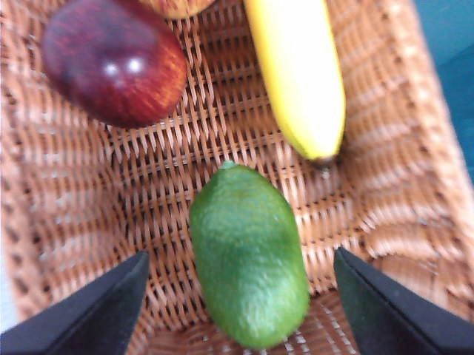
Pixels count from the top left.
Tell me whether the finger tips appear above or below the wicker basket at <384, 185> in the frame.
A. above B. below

B.

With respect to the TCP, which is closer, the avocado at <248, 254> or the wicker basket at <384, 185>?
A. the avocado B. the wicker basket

A.

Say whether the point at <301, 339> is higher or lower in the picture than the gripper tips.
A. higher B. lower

B.

